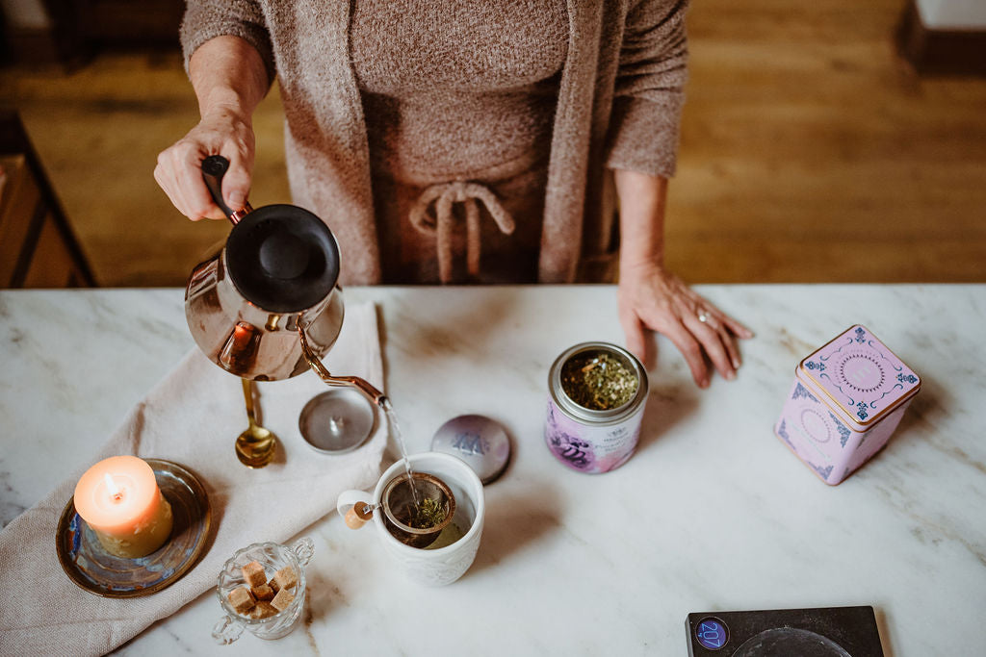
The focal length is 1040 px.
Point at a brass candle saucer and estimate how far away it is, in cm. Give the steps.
Position in the image: (144, 568)
Opposite edges: (69, 577), (209, 506)
Size in the image = √((209 - 69)² + (577 - 506)²) = 157 px
Real size ≈ 13.7 cm
Distance from the camera = focal length × real size / size in the image = 1040 × 13.7 / 157 = 90.8 cm
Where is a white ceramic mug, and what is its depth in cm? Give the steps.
Position in the image: (465, 514)
Opposite edges: (408, 458), (455, 578)
Size in the image = √((455 - 408)² + (578 - 458)²) = 129 px
Real size ≈ 10.9 cm
Distance from the camera = focal length × real size / size in the image = 1040 × 10.9 / 129 = 87.9 cm
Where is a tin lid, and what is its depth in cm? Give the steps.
Position in the image: (860, 375)
Opposite edges: (809, 356), (911, 396)
Size in the image = √((911 - 809)² + (396 - 356)²) = 110 px
Real size ≈ 9.7 cm
Distance from the camera = focal length × real size / size in the image = 1040 × 9.7 / 110 = 91.7 cm
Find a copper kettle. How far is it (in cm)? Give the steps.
Position in the image: (270, 293)
Opposite edges: (223, 158), (295, 374)
Size in the image = √((295 - 223)² + (374 - 158)²) = 228 px
Real size ≈ 18.0 cm
Distance from the camera = focal length × real size / size in the image = 1040 × 18.0 / 228 = 82.1 cm
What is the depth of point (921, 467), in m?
0.982
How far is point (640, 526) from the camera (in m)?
0.946
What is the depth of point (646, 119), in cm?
113.4
